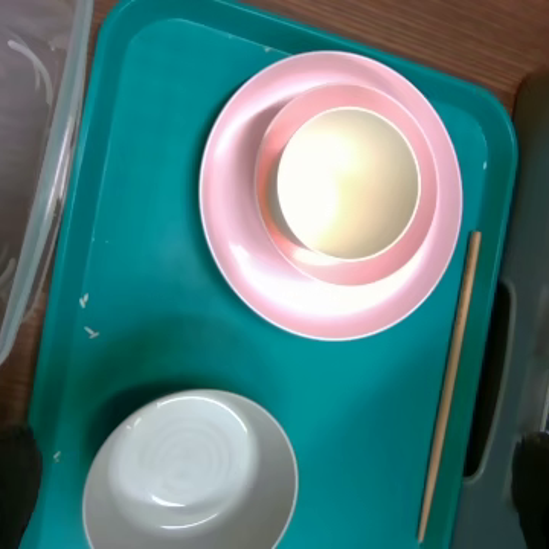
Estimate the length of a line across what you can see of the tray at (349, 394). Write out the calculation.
Real span: about 30.4 cm
Edge pixels: (55, 262), (483, 337)
Span in pixels = sqrt((483 - 55)^2 + (337 - 262)^2) = 435 px
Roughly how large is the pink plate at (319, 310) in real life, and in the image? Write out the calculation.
Real span: about 18.7 cm
Edge pixels: (330, 52), (330, 339)
Span in pixels = 339 - 52 = 287 px
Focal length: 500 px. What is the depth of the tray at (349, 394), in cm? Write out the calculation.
Distance from the camera = focal length * real span / span in pixels = 500 * 30.4 / 435 = 34.9 cm
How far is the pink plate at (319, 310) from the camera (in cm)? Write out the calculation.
Distance from the camera = focal length * real span / span in pixels = 500 * 18.7 / 287 = 32.6 cm
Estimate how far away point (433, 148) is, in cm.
34.4
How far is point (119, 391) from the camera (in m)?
0.307
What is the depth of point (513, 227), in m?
0.374
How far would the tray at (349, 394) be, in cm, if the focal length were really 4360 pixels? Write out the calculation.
Distance from the camera = focal length * real span / span in pixels = 4360 * 30.4 / 435 = 304.7 cm
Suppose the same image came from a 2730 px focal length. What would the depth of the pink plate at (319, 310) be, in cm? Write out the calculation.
Distance from the camera = focal length * real span / span in pixels = 2730 * 18.7 / 287 = 177.9 cm
